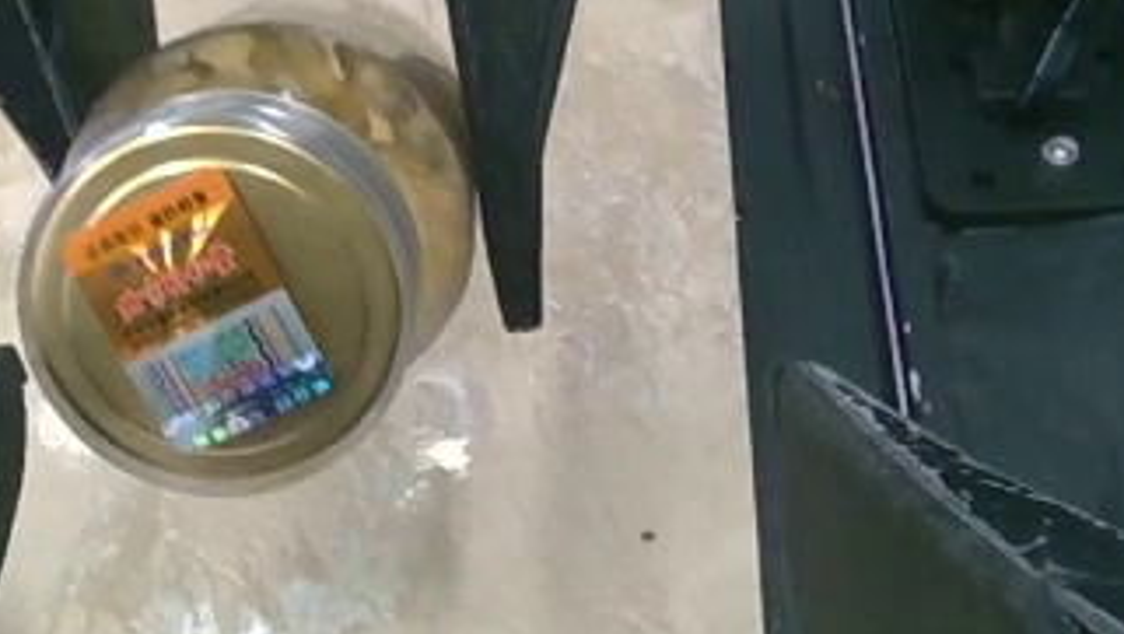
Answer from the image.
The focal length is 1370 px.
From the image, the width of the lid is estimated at 39 mm.
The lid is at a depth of 133 mm.
